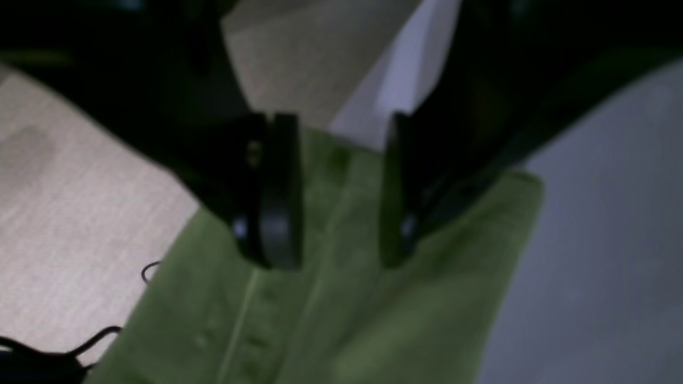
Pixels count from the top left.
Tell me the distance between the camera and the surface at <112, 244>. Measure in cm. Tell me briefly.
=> Somewhere near 96.7 centimeters.
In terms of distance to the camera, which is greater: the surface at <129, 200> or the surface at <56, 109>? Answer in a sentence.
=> The surface at <56, 109> is more distant.
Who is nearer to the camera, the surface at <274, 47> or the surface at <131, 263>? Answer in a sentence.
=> The surface at <131, 263> sits closer.
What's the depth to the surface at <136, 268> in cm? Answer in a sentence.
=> I'd estimate 92.6 centimeters.
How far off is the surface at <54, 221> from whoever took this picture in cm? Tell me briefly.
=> Close to 103.2 centimeters.
